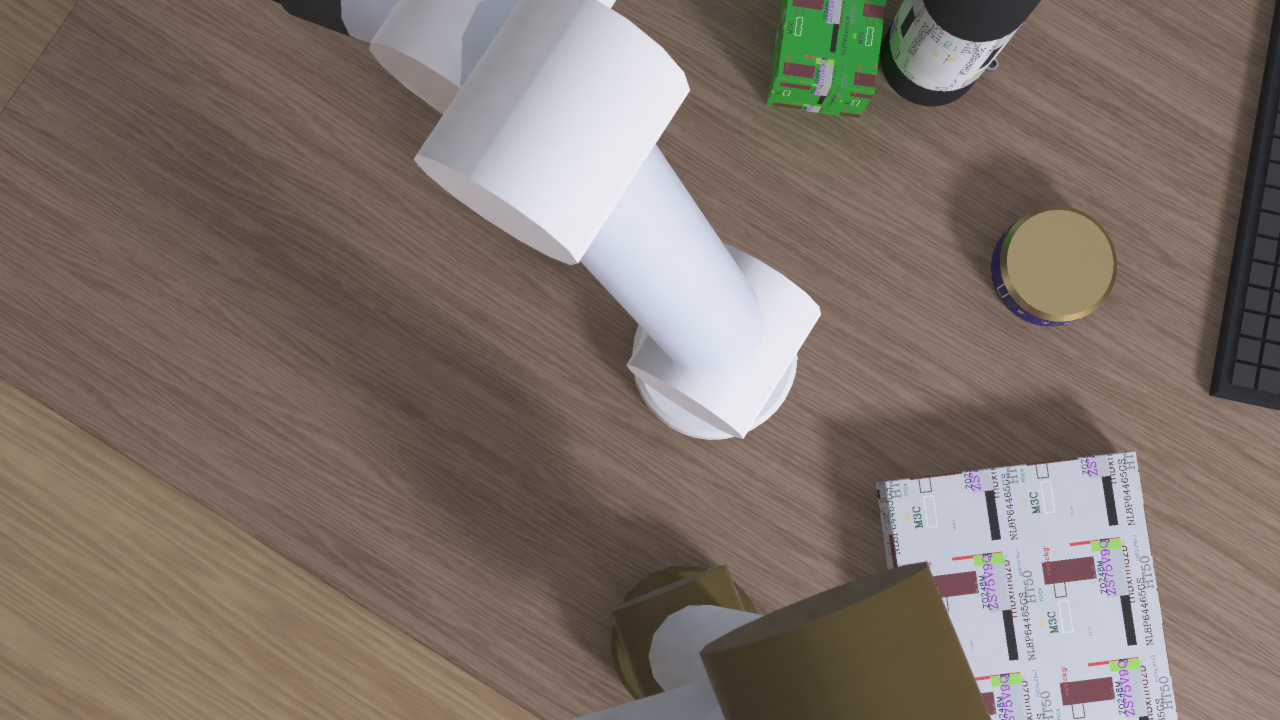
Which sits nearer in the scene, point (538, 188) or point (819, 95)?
point (538, 188)

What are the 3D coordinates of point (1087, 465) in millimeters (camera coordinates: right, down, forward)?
(316, 75, 1060)

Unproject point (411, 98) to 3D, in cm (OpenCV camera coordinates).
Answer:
(-17.1, -19.5, 112.0)

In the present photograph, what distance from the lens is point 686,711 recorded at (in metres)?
0.52

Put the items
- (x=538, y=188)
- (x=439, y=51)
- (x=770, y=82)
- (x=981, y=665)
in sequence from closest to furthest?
(x=538, y=188) → (x=439, y=51) → (x=981, y=665) → (x=770, y=82)

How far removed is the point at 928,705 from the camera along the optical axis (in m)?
0.46

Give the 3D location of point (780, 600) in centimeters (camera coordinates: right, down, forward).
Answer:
(10.1, 17.4, 108.3)

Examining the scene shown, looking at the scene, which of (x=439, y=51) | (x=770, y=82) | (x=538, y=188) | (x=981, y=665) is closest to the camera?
(x=538, y=188)

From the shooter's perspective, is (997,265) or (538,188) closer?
(538,188)

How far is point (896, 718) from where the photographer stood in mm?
455

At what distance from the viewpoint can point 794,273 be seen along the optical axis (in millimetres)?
1110

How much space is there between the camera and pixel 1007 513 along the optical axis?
1055mm

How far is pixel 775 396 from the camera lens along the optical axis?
1064 millimetres

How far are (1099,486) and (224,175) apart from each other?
0.67 metres

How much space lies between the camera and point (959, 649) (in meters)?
0.48

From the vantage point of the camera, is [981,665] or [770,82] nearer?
[981,665]

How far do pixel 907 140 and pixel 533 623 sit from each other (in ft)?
1.48

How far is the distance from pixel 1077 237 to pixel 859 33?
0.21 m

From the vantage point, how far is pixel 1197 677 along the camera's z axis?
3.548 ft

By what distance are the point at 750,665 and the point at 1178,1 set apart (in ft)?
2.79

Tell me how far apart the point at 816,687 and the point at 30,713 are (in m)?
1.52

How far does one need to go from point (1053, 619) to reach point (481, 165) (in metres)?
0.60

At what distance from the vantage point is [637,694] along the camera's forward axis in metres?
1.04
